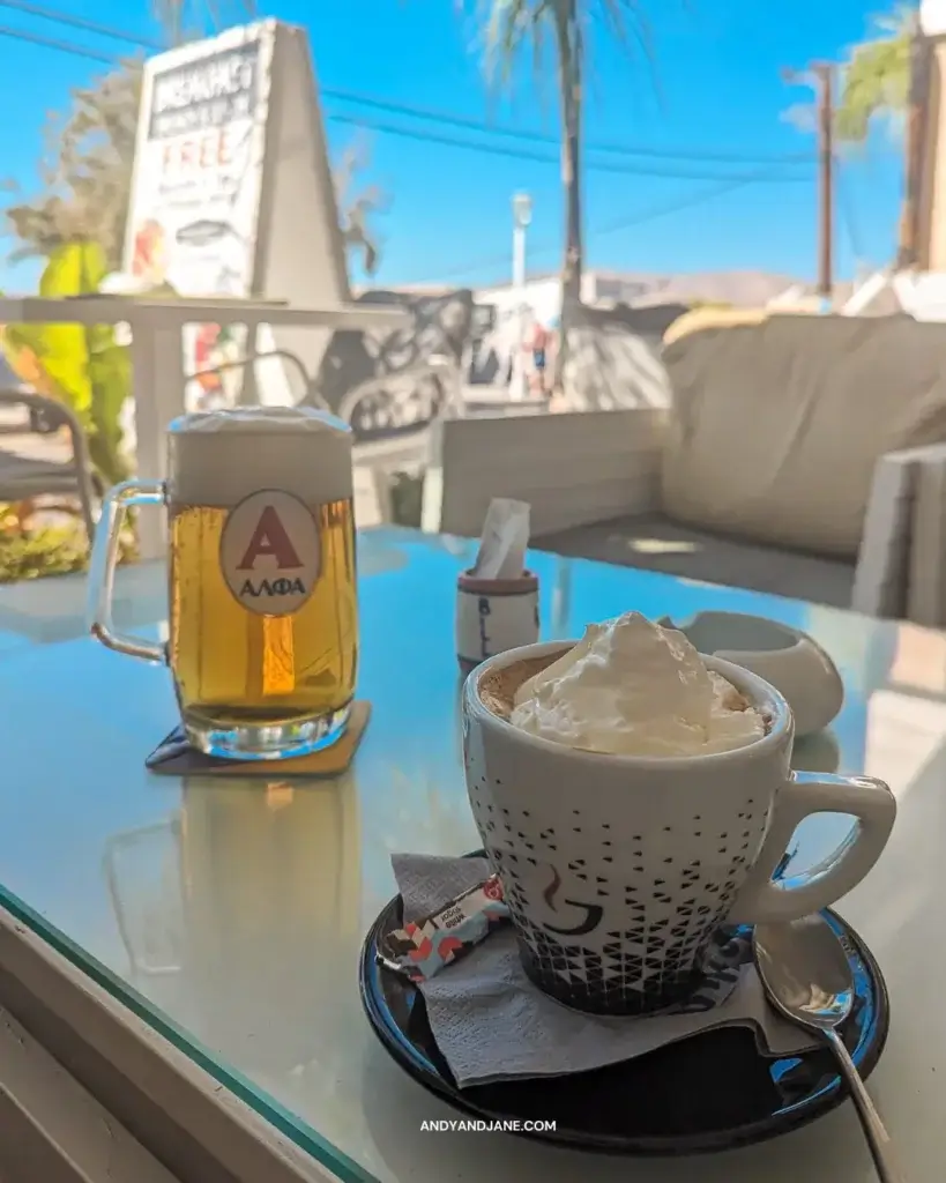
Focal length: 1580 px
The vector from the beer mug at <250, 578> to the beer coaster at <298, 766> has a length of 3 in.
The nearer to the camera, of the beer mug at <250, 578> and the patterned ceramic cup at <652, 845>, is the patterned ceramic cup.
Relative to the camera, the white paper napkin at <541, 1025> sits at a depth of 19 in.
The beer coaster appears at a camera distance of 27 in.
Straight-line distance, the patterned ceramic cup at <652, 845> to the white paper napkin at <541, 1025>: 3 in.
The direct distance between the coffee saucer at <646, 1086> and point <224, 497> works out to 12 in.
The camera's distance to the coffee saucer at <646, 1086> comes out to 18 in.
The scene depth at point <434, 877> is 22 in.
